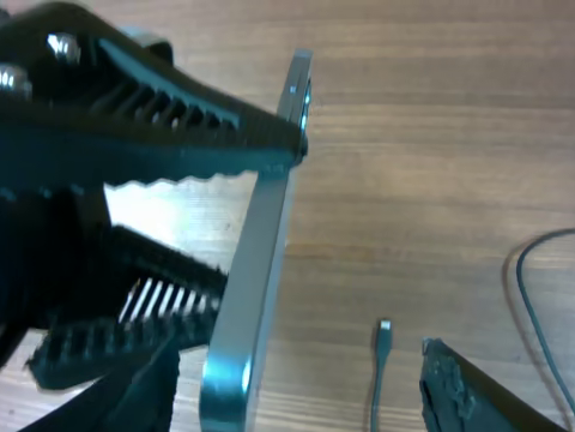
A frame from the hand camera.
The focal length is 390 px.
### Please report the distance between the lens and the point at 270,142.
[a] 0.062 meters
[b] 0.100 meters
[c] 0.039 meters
b

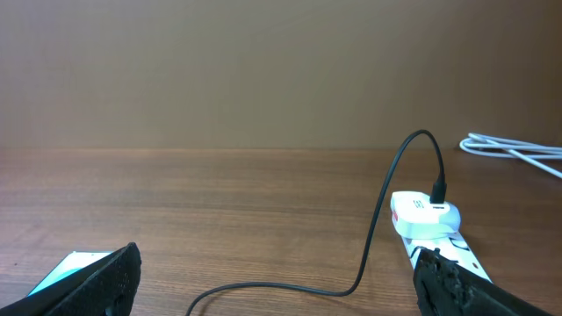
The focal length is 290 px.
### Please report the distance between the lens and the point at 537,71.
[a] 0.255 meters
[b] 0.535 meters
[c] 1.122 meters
b

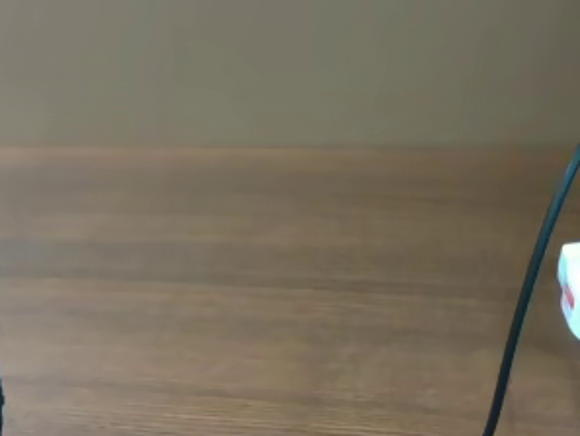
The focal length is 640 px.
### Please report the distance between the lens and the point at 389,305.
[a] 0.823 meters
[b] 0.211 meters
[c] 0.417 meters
c

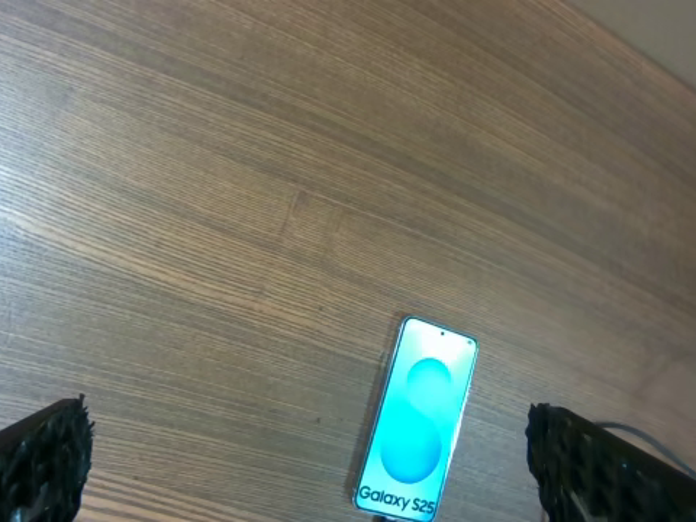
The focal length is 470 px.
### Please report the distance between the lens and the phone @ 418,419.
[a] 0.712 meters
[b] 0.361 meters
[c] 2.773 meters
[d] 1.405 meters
b

